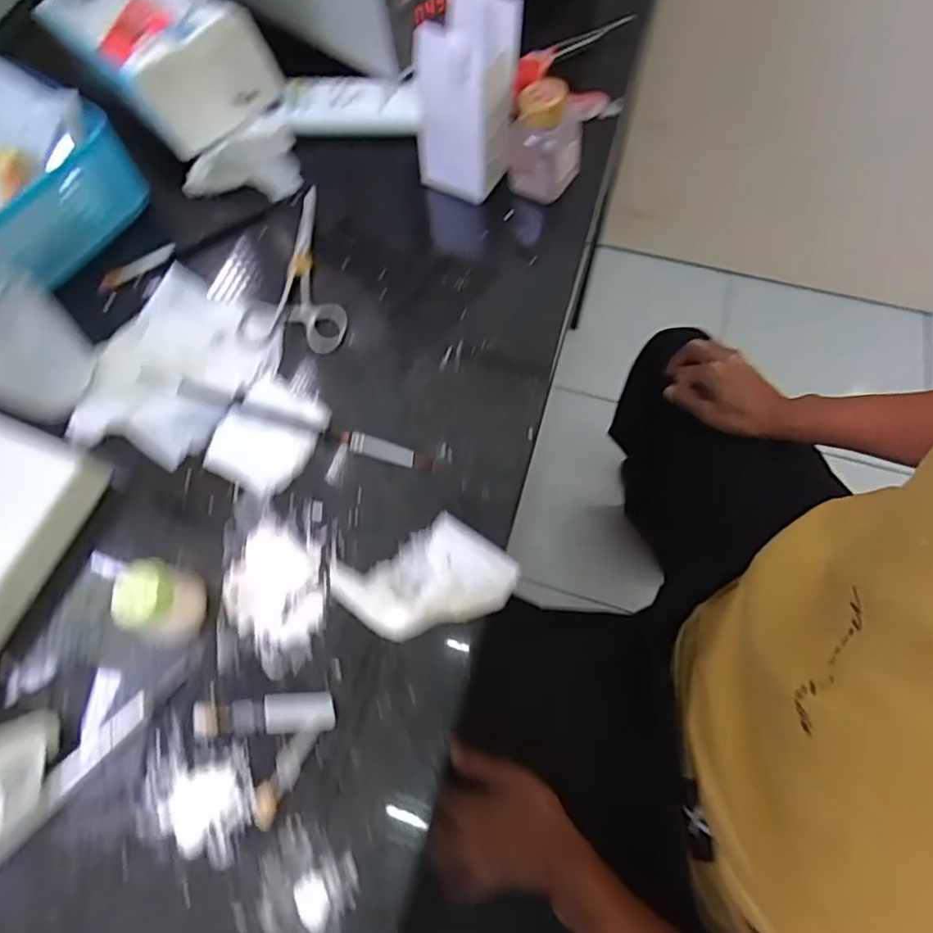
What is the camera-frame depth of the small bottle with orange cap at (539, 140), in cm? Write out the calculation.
Opposite edges: (548, 76), (542, 204)
Physical size across the line of sight ≈ 9.3 cm
Size in pixels = √((548 - 542)² + (204 - 76)²) = 128 px
Focal length ≈ 590 px
Depth = focal length × physical size / size in pixels = 590 × 9.3 / 128 = 42.9 cm
